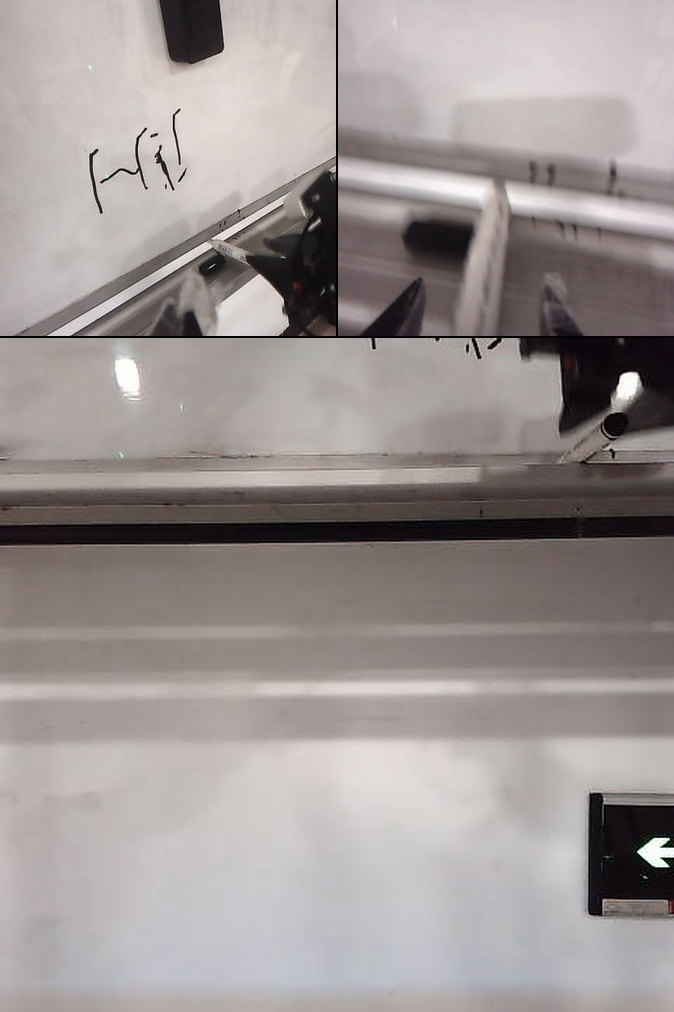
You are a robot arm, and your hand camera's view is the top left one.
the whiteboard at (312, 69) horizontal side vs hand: right
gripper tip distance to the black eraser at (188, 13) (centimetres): 24.1
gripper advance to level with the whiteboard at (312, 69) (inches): 15.1
